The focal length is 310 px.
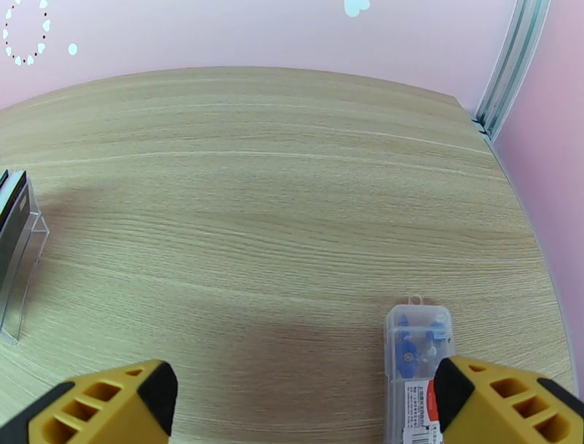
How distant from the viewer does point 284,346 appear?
0.538 feet

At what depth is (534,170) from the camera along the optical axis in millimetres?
315

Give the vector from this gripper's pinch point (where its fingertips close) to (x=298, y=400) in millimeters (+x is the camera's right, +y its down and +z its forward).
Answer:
(-4, 42, 55)

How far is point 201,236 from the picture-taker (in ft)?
0.667

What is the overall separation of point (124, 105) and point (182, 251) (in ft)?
0.793

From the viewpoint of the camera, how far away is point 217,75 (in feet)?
1.153

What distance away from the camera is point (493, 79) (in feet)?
1.167

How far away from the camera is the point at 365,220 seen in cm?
22.4

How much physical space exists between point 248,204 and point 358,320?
0.374ft

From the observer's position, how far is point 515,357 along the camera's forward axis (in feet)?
0.533

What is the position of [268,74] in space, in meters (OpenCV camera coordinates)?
(-0.043, -0.199, 0.358)

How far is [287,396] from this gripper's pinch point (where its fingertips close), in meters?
0.070

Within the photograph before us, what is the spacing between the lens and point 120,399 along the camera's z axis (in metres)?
0.061

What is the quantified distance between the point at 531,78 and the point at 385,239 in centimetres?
36.1

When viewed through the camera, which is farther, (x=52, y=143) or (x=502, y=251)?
(x=52, y=143)

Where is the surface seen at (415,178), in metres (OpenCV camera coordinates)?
(0.102, -0.046, 0.260)

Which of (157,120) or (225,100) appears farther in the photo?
(225,100)

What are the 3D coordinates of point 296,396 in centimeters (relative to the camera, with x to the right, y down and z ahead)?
(-0.3, 8.9, 14.7)

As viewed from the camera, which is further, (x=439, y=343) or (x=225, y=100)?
(x=225, y=100)

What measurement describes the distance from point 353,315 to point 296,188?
0.108 metres

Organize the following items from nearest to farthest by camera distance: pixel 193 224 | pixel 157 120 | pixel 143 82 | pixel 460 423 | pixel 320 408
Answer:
pixel 460 423
pixel 320 408
pixel 193 224
pixel 157 120
pixel 143 82

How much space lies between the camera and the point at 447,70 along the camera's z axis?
36.2 centimetres

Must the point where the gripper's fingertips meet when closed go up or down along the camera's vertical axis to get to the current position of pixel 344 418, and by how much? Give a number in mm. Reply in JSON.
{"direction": "down", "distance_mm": 52}

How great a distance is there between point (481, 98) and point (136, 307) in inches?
20.31

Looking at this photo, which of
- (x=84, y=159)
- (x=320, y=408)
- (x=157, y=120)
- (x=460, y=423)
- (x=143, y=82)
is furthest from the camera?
(x=143, y=82)

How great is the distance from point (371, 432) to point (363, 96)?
345 millimetres

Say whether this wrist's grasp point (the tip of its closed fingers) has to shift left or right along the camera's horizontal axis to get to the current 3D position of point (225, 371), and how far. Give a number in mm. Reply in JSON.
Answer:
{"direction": "left", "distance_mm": 44}
